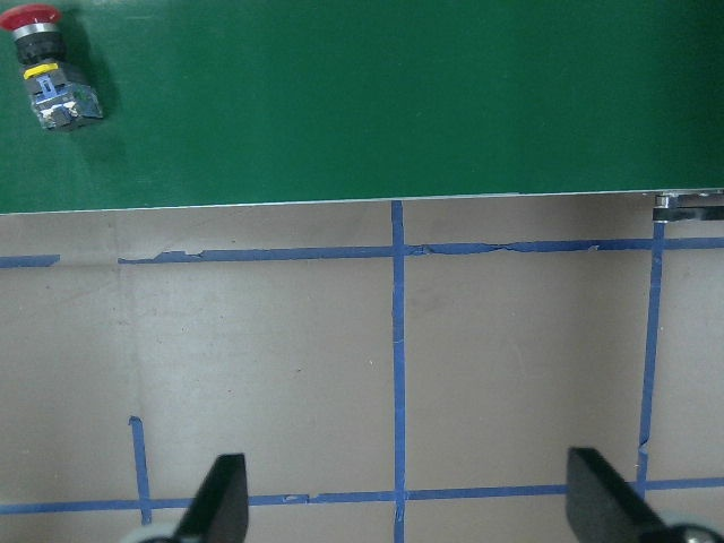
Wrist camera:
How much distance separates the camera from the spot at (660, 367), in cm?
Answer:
approximately 49.9 cm
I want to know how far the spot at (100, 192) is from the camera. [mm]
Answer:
approximately 386 mm
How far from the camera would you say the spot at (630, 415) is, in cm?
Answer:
approximately 50.6 cm
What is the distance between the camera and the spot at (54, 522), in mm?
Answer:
approximately 507 mm
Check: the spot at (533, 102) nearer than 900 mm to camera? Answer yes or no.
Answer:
yes
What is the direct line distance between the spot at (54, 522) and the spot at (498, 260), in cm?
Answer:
approximately 49.3 cm
